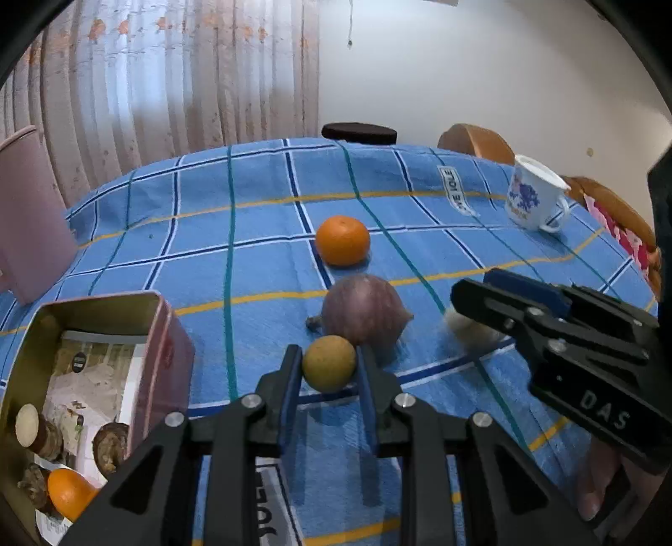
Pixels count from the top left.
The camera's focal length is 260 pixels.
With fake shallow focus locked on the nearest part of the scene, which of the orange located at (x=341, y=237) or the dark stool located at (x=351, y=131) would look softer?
The dark stool.

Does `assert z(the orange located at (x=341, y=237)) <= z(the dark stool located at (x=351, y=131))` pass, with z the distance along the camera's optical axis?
Yes.

